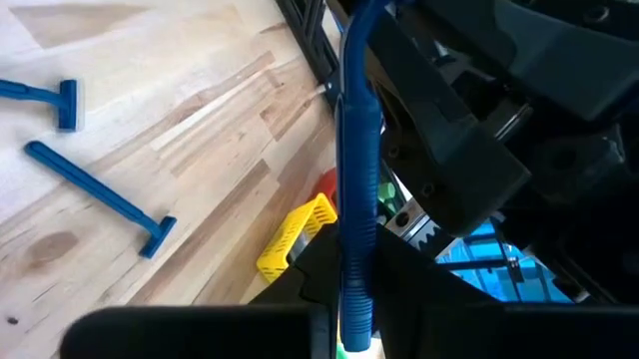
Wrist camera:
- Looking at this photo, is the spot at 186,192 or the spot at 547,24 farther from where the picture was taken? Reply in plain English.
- Of the pair the spot at 186,192 and the spot at 547,24, the one farther out is the spot at 186,192.
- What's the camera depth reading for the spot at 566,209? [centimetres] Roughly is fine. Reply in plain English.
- As far as I can tell, the spot at 566,209 is 11 cm from the camera.
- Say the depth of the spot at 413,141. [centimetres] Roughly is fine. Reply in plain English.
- The distance between the lens and the spot at 413,141 is 12 cm.
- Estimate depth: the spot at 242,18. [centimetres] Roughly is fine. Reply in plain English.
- The distance from the camera to the spot at 242,18 is 43 cm.
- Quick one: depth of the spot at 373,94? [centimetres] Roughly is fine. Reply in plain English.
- From where the picture was taken, the spot at 373,94 is about 7 cm away.
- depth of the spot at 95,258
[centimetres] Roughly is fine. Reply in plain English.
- From the viewpoint of this photo, the spot at 95,258 is 24 cm away.
